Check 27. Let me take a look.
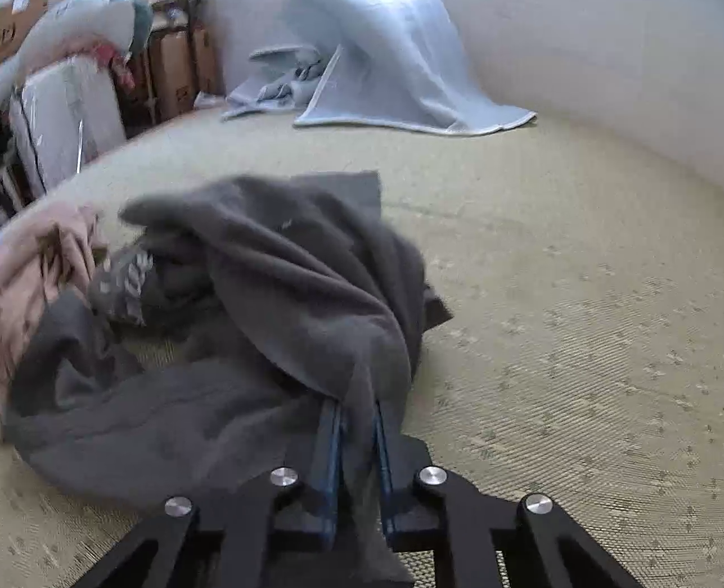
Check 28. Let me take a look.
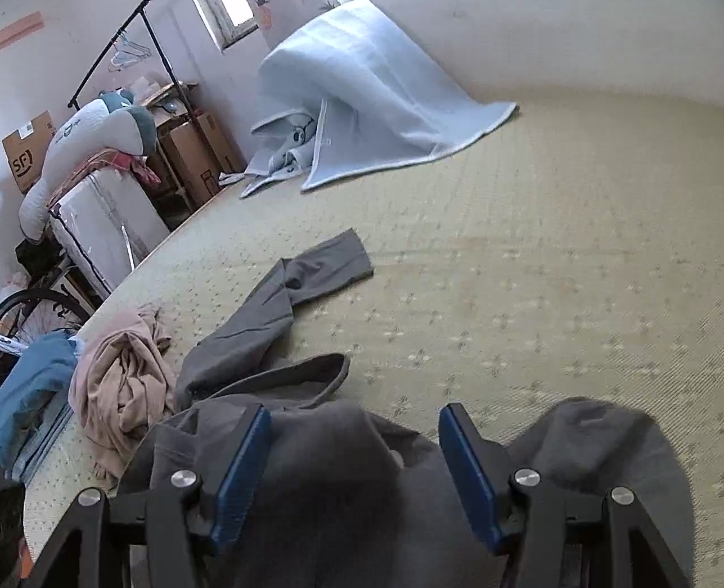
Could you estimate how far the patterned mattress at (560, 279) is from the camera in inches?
11.5 in
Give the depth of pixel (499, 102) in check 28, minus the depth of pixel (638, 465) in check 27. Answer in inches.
26.0 in
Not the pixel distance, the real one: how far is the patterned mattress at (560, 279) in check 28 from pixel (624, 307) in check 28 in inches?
2.8 in
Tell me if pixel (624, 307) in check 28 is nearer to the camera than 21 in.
yep
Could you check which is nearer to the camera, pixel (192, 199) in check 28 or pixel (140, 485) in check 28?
pixel (140, 485) in check 28
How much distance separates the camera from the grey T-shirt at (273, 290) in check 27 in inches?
6.1 in
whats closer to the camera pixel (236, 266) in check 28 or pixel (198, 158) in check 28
pixel (236, 266) in check 28
